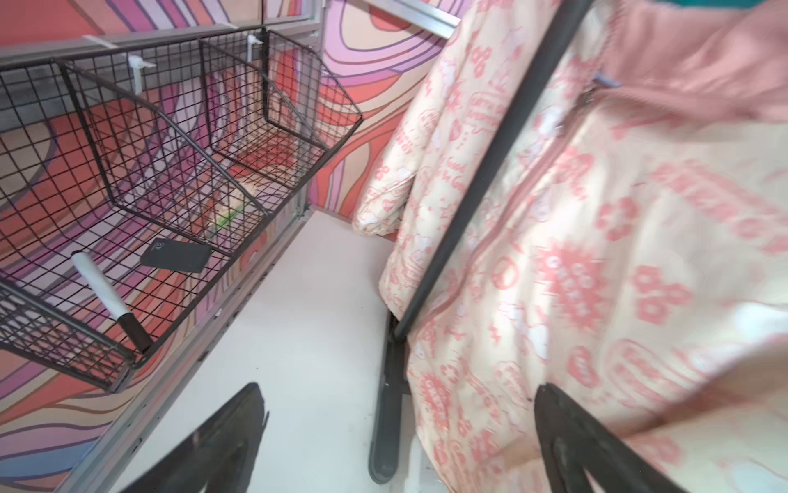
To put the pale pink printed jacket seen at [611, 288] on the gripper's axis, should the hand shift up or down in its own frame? down
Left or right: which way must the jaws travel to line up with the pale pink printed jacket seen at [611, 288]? right
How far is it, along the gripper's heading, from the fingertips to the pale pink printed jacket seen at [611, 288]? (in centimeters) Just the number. 9.6
